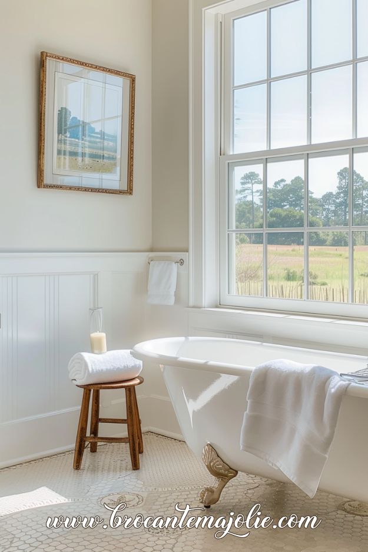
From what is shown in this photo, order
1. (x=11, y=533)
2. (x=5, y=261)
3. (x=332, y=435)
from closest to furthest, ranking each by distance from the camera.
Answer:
(x=332, y=435) → (x=11, y=533) → (x=5, y=261)

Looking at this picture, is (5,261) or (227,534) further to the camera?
(5,261)

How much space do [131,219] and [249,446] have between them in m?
1.78

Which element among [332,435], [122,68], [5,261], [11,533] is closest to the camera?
[332,435]

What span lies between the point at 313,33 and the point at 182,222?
122 centimetres

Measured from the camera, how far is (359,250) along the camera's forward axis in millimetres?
2775

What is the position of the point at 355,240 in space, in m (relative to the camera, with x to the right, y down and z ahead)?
(0.82, -0.17, 2.78)

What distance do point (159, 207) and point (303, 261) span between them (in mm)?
1012

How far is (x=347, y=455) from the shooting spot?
78.6 inches

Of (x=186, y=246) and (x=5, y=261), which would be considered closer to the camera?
(x=5, y=261)

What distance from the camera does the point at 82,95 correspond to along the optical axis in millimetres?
3125

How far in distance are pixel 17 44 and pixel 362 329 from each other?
2.17 m

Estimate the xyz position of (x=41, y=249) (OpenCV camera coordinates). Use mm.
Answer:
(-748, -141, 3047)

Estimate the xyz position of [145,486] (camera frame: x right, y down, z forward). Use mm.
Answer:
(-178, 965, 2654)

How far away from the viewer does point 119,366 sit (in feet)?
9.46

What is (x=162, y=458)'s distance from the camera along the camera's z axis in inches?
120

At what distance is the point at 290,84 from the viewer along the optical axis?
3.03 meters

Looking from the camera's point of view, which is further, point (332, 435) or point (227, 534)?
point (227, 534)

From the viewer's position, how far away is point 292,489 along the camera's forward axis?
2.60 meters

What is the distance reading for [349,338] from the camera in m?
2.66

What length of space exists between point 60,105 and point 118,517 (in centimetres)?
202

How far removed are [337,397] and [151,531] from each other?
0.94 metres

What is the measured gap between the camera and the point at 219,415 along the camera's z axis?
2.34 metres
